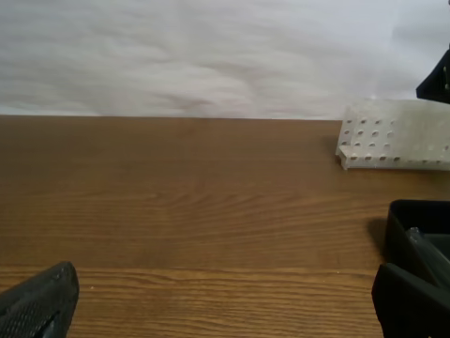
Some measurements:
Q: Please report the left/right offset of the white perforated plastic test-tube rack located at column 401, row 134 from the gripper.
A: 237 mm right
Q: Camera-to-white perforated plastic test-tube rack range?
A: 441 mm
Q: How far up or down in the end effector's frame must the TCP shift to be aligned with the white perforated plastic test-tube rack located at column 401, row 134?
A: 78 mm down
